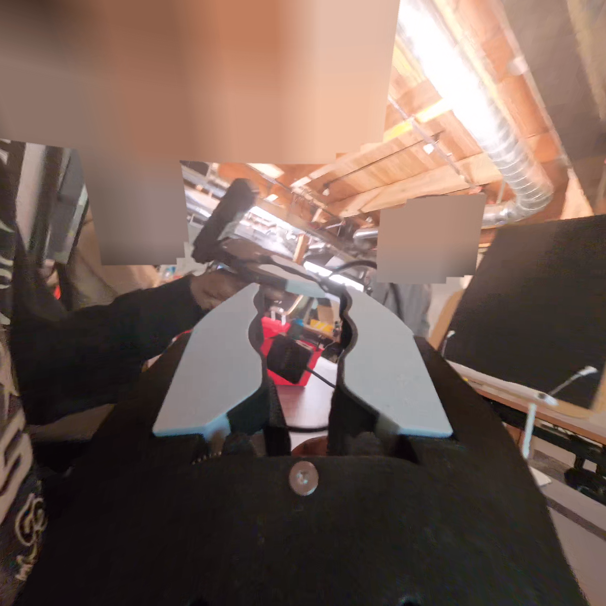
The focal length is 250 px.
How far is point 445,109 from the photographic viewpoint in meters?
2.323

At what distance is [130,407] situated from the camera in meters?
0.067

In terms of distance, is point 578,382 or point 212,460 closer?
point 212,460

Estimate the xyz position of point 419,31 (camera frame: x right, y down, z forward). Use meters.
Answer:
(0.683, -1.586, 1.485)

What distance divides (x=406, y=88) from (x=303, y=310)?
2559 mm

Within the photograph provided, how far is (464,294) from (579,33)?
2216 mm

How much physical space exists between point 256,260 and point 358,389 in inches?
10.80

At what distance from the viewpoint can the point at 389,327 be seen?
0.316 ft

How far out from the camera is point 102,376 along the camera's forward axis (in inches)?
12.17

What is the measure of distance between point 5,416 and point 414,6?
2246 millimetres

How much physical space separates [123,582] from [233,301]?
0.275 ft

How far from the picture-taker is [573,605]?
3.9cm

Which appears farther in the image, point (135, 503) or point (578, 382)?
point (578, 382)

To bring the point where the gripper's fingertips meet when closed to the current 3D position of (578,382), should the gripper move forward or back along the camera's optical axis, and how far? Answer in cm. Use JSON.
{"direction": "forward", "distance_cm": 30.8}

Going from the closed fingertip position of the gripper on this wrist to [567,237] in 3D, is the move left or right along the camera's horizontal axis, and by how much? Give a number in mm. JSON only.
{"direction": "right", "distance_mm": 619}

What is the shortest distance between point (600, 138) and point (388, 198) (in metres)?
2.479

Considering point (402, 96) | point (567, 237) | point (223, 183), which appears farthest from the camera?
point (223, 183)

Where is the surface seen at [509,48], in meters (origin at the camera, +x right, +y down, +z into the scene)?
(1.540, -1.897, 1.892)

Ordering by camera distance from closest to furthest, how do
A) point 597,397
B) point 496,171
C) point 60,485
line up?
point 60,485
point 597,397
point 496,171

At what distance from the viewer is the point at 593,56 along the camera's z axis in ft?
5.663

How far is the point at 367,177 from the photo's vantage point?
14.385 feet

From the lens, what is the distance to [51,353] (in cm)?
27.6

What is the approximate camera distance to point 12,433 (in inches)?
6.41

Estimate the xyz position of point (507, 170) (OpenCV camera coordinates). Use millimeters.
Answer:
(1837, -1189, 2289)

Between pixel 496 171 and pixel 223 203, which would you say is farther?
pixel 496 171

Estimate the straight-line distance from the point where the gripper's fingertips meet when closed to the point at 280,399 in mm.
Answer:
409

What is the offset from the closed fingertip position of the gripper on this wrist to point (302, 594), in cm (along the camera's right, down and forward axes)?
(0.0, 5.1, -10.7)
